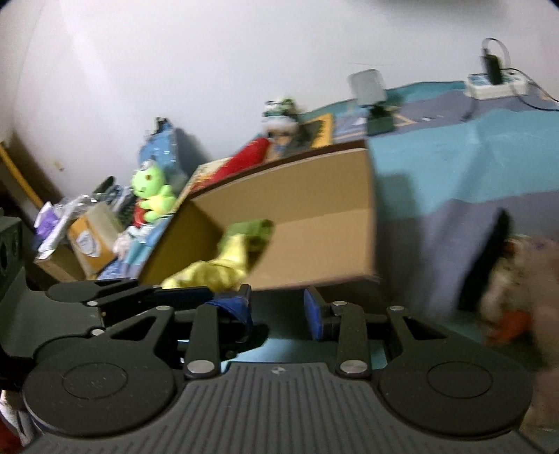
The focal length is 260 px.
How far does the camera sit from the spot at pixel [278, 89]?
Roughly 65.4cm from the viewpoint.
How far does the camera sit from the spot at pixel [286, 49]?
Roughly 55.9cm from the viewpoint.
How far does the camera sit from the spot at pixel [172, 305]?
Roughly 17.8cm from the viewpoint.
How far does the camera sit from the spot at pixel [392, 220]?
Roughly 33.0cm from the viewpoint.
